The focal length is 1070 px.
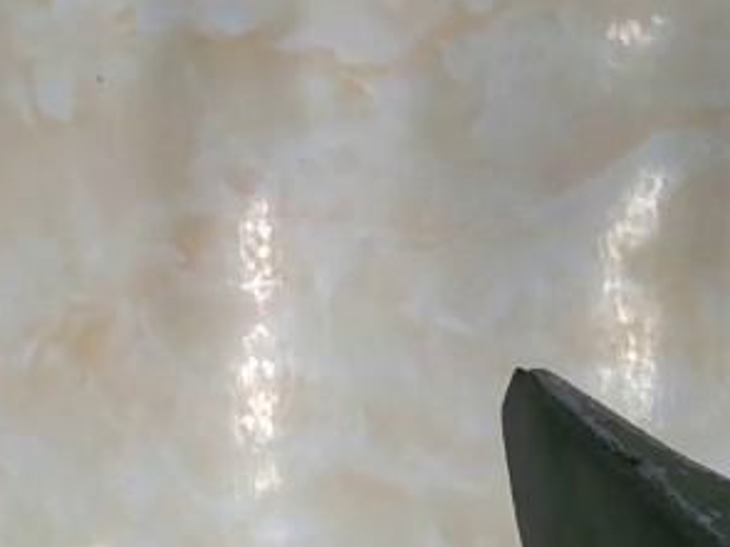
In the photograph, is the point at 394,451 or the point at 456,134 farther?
the point at 394,451

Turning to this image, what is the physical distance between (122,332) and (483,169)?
0.114 m

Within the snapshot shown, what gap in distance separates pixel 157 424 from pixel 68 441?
0.033 metres

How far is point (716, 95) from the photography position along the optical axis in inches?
8.69

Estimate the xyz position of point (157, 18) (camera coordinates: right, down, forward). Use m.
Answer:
(-0.053, -0.065, 0.266)

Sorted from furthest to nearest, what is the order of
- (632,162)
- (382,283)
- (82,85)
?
(82,85), (382,283), (632,162)

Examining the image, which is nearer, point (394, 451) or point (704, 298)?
point (704, 298)

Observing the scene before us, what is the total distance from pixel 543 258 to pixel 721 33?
0.060 m

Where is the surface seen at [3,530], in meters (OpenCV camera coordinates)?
(-0.114, 0.081, 0.329)

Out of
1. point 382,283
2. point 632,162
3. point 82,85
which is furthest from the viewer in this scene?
point 82,85

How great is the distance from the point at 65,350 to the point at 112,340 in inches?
0.70

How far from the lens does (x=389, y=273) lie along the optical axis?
25.7 cm

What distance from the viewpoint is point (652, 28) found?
222mm

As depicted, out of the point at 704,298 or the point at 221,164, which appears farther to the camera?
the point at 221,164

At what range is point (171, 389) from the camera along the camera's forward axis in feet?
0.955

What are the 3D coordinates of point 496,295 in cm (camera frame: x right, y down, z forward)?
(2.9, 0.5, 24.8)

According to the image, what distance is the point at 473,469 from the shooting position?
0.855ft

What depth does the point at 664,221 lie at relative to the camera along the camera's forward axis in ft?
0.755

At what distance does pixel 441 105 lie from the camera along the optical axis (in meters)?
0.243

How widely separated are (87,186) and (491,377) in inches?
4.71

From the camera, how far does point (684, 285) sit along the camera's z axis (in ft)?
0.759

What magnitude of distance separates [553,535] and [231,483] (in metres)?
0.174

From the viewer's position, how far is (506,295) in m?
0.248
